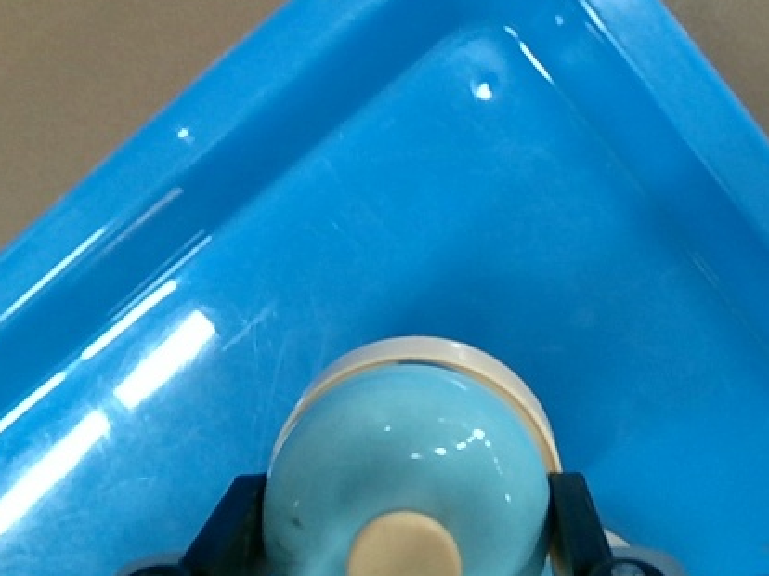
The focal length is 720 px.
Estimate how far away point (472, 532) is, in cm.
12.6
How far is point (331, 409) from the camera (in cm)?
13.6
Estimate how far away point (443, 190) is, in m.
0.190
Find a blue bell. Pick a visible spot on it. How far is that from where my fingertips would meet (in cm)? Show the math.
Where the fingertips would meet: at (408, 504), depth ≈ 16.4 cm
Blue bell: at (400, 530), depth ≈ 12.1 cm
Ahead = object depth - fingertip depth = 12.1 - 16.4 = -4.3 cm
Right of the fingertips ≈ 0.2 cm
Down from the fingertips ≈ -1.1 cm
Distance = sqrt(ahead^2 + right^2 + down^2) = sqrt((-4.3)^2 + 0.2^2 + (-1.1)^2) = 4.4 cm
